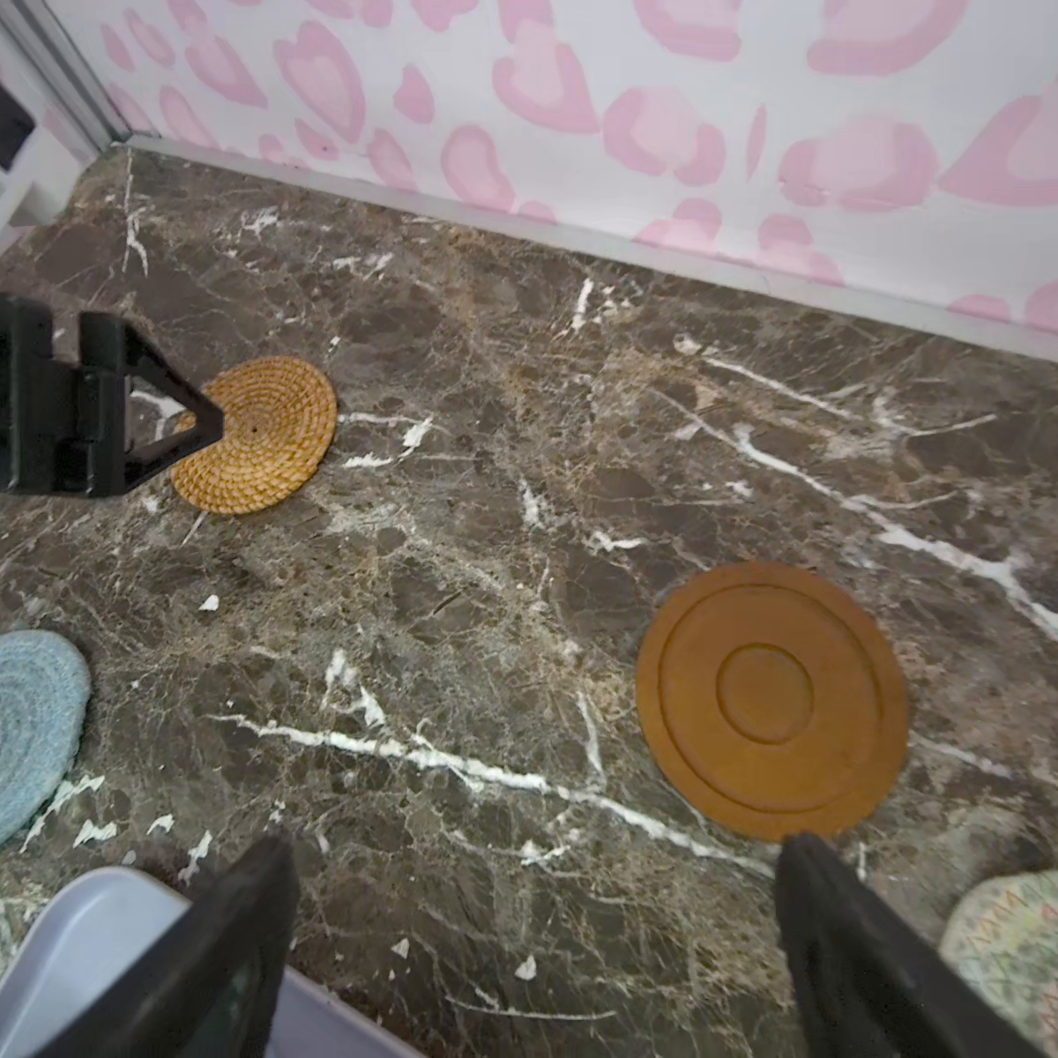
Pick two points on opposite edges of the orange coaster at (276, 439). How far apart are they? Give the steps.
Physical span: about 10.7 cm
Opposite edges: (227, 516), (292, 356)
Apparent span = sqrt((292 - 227)^2 + (516 - 356)^2) = 173 px
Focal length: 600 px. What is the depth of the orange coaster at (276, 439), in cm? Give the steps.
Distance = focal length * physical span / apparent span = 600 * 10.7 / 173 = 37.1 cm
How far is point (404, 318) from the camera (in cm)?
39.0
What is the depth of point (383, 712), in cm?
28.4
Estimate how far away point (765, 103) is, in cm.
31.1
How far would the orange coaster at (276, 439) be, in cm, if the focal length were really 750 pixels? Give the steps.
Distance = focal length * physical span / apparent span = 750 * 10.7 / 173 = 46.4 cm
